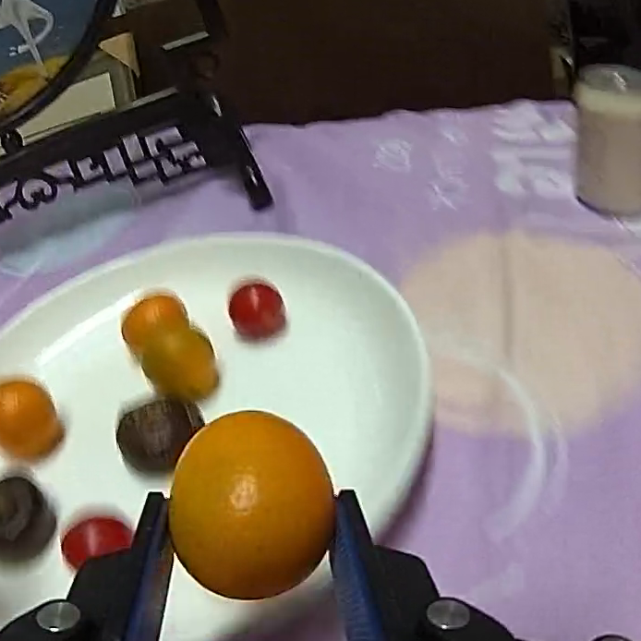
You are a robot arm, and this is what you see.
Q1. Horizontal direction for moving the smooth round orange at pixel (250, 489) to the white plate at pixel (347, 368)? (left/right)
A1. Right

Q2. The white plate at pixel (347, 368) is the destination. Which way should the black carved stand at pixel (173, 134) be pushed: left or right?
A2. Right

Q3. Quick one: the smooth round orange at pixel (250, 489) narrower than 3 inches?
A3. Yes

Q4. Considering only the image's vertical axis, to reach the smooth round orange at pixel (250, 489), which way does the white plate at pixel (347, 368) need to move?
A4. Down

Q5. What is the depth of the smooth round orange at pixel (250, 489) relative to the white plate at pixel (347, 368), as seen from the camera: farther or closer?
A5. Closer

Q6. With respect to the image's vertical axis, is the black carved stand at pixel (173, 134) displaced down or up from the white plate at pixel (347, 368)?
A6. Up

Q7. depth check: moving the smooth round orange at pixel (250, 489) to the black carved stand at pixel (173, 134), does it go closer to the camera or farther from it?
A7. Farther

